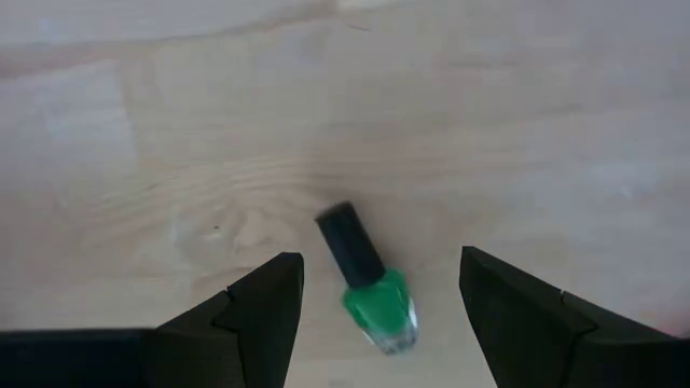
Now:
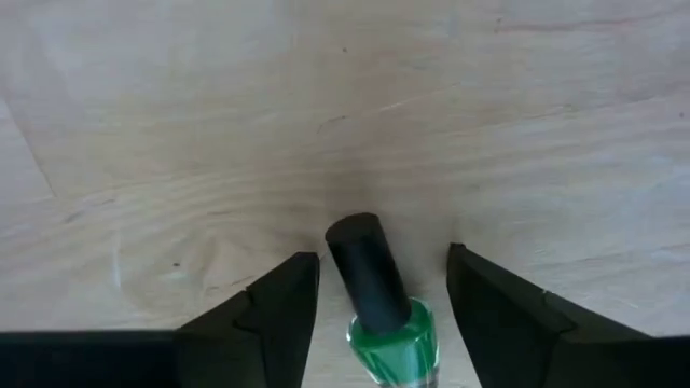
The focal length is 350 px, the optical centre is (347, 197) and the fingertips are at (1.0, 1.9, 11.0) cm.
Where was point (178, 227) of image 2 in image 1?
[221, 199]
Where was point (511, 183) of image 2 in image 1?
[466, 174]
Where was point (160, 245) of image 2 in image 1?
[206, 211]
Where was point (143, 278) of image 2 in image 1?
[192, 237]
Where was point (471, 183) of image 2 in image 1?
[435, 174]
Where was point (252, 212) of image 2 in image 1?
[273, 190]
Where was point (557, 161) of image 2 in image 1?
[496, 158]
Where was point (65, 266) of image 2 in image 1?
[140, 225]
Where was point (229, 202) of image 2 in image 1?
[257, 181]
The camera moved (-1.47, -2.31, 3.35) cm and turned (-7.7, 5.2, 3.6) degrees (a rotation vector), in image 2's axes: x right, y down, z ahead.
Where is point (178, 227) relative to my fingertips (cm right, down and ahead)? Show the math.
Match in image 1: (221, 199)
Lens distortion: small
With the camera's turn undone = (221, 199) rotated by (7.7, -5.2, -3.6) degrees = (182, 160)
Shift in y = 160 - 227 = -67 px
Pixels from centre = 160 - 197 = -37 px
Depth = (focal length · move down - pixels from centre · move ahead) / shift = (350 · (-2.31) - (-37) · 3.35) / (-67) = (-808.5 - (-123.95)) / (-67) = -684.55 / (-67) = 10.2 cm
Right of the camera = (x - centre x) · depth / focal length = (178 - 347) · 10.2 / 350 = -4.9 cm
Down from the camera = (y - centre y) · depth / focal length = (227 - 197) · 10.2 / 350 = 0.9 cm
Offset = (right, down, depth) - fingertips = (-4.9, 0.9, 10.2) - (1.0, 1.9, 11.0) = (-5.9, -1.0, -0.8) cm
Between the fingers? no
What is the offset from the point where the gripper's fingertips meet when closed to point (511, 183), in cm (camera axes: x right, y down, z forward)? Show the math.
Match in image 1: (466, 174)
Lens distortion: small
With the camera's turn undone = (466, 174) rotated by (7.7, -5.2, -3.6) degrees = (430, 121)
Shift in x = 430 - 511 = -81 px
Pixels from centre = 430 - 347 = 83 px
Depth = (focal length · move right - pixels from centre · move ahead) / shift = (350 · (-1.47) - 83 · 3.35) / (-81) = (-514.5 - 278.05) / (-81) = -792.55 / (-81) = 9.8 cm
Right of the camera = (x - centre x) · depth / focal length = (511 - 347) · 9.8 / 350 = 4.6 cm
Down from the camera = (y - centre y) · depth / focal length = (183 - 197) · 9.8 / 350 = -0.4 cm
Offset = (right, down, depth) - fingertips = (4.6, -0.4, 9.8) - (1.0, 1.9, 11.0) = (3.6, -2.3, -1.2) cm
Between the fingers? no
